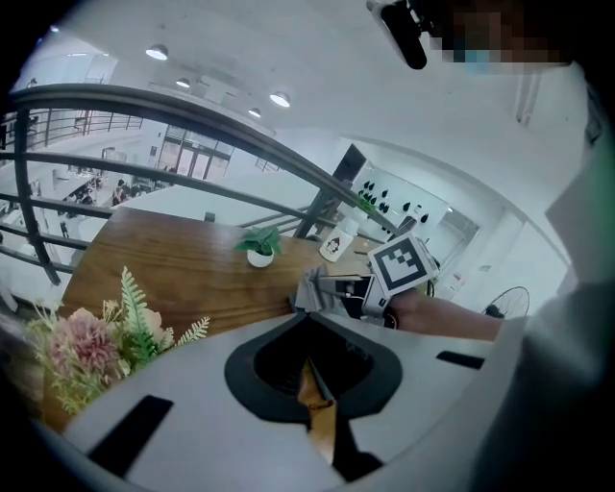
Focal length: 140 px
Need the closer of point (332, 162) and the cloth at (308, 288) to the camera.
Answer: cloth at (308, 288)
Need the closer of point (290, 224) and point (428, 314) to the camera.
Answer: point (428, 314)
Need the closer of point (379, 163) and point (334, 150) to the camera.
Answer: point (334, 150)
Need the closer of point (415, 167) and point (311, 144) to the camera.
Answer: point (415, 167)
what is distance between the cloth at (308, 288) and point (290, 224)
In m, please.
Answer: 2.32
